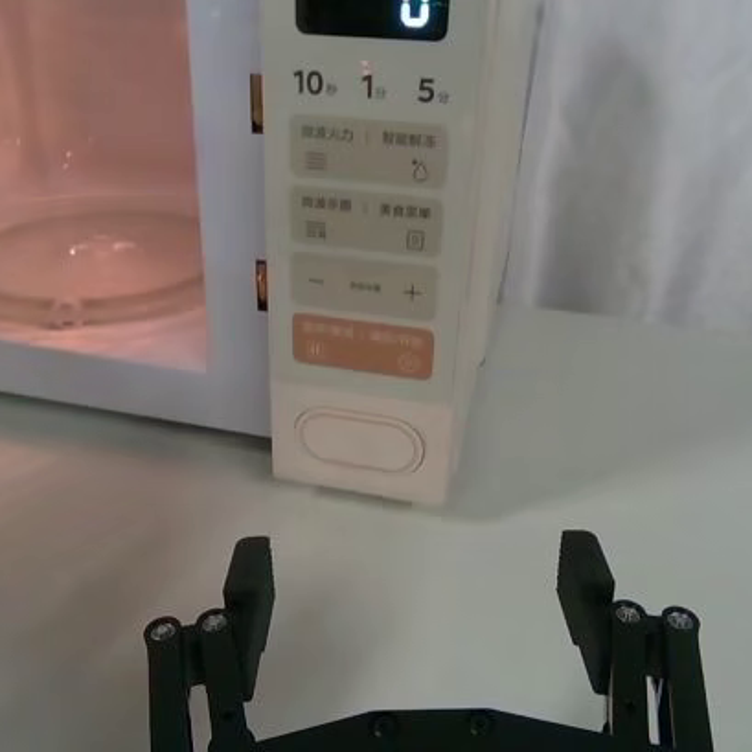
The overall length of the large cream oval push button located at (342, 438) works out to 2.2 in.
